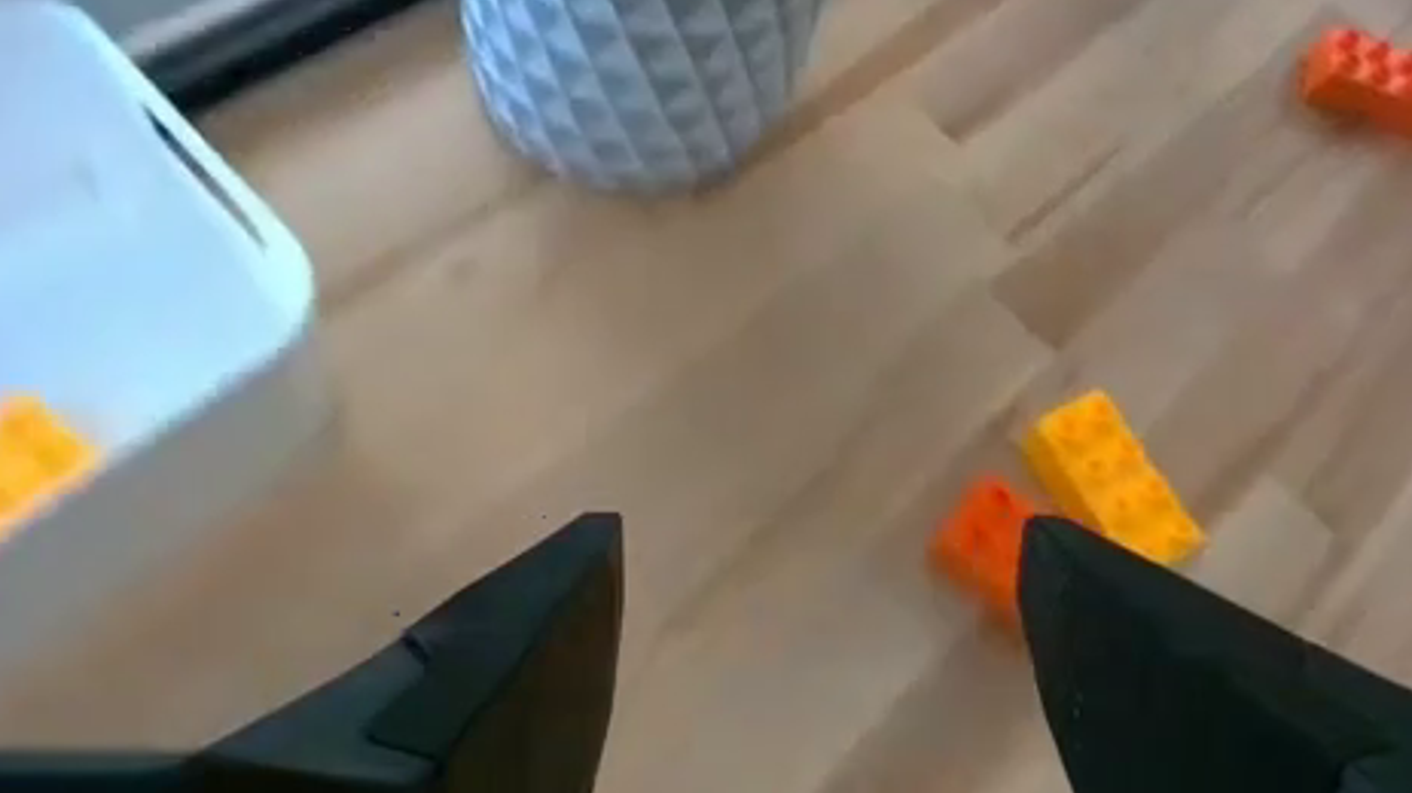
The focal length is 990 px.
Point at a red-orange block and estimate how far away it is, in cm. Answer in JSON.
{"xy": [1373, 83], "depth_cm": 46.0}
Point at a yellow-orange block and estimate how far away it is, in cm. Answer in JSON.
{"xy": [19, 459], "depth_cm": 27.5}
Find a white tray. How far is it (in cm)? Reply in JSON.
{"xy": [25, 245], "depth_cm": 32.3}
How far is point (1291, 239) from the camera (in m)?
0.434
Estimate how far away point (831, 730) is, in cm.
31.0
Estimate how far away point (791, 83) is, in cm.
36.6
